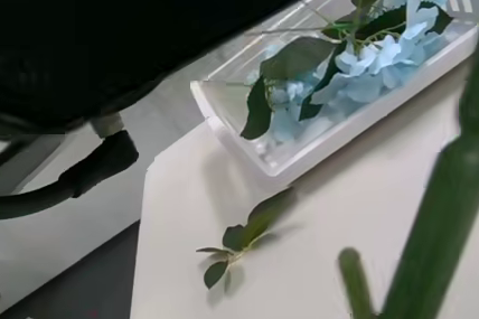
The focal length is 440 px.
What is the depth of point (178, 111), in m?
2.23
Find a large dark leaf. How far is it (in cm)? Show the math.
Pixel: (298, 57)
Endpoints: (267, 79), (324, 40)
Span in the image = √((324 - 267)² + (79 - 40)²) = 69 px
True span ≈ 9.0 cm
Distance = focal length × true span / span in the image = 440 × 9.0 / 69 = 57.4 cm
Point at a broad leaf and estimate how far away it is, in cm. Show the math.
Pixel: (260, 114)
Endpoints: (253, 139), (264, 81)
Span in the image = √((264 - 253)² + (139 - 81)²) = 59 px
True span ≈ 8.1 cm
Distance = focal length × true span / span in the image = 440 × 8.1 / 59 = 60.4 cm
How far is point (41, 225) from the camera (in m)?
2.54
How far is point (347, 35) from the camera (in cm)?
53.4
